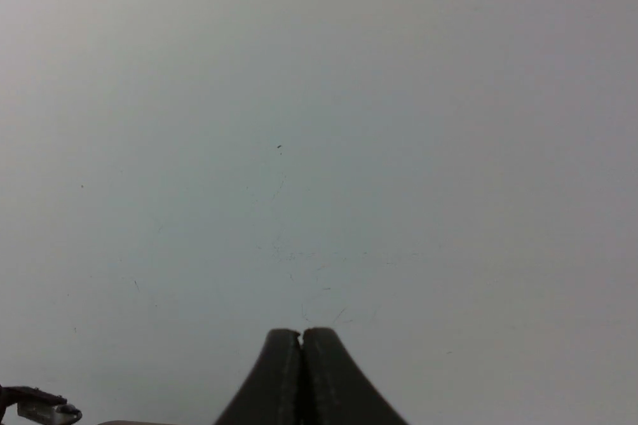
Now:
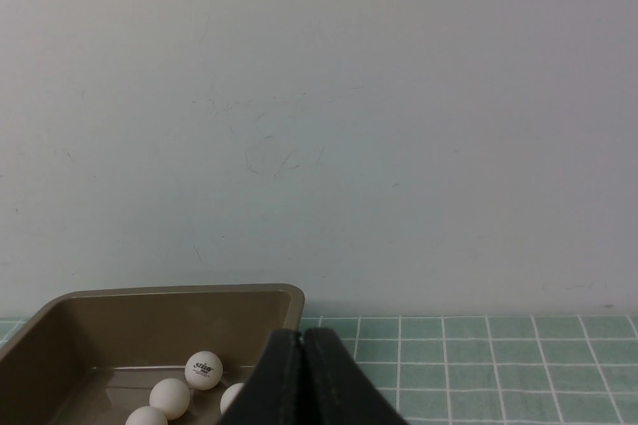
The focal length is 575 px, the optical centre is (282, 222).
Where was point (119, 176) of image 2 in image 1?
[179, 310]
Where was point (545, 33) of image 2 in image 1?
[604, 227]
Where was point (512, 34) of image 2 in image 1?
[571, 224]
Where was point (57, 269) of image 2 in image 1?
[102, 392]
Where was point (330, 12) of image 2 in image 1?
[397, 185]
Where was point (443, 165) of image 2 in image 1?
[498, 340]
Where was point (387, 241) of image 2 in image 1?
[436, 410]
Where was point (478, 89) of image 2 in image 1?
[536, 271]
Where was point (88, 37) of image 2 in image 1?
[175, 182]
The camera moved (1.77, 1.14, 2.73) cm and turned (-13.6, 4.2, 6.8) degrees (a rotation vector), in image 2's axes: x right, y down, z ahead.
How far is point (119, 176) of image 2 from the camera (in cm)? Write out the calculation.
Same point in image 1: (179, 310)
Lens distortion: small
Without the rotation = (179, 310) rotated by (13.6, -4.2, -6.8) degrees = (139, 187)
Shift in x = 139 - 119 = 20 px
Pixels from centre = 139 - 282 = -143 px
Depth = (focal length × move right - pixels from centre × move ahead) / shift = (575 × 1.77 - (-143) × 2.73) / 20 = (1017.75 - (-390.39)) / 20 = 1408.14 / 20 = 70.4 cm
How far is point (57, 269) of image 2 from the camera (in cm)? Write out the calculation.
Same point in image 1: (102, 392)
Lens distortion: small
Without the rotation = (102, 392) rotated by (13.6, -4.2, -6.8) degrees = (77, 275)
Shift in x = 77 - 57 = 20 px
Pixels from centre = 77 - 282 = -205 px
Depth = (focal length × move right - pixels from centre × move ahead) / shift = (575 × 1.77 - (-205) × 2.73) / 20 = (1017.75 - (-559.65)) / 20 = 1577.4 / 20 = 78.9 cm
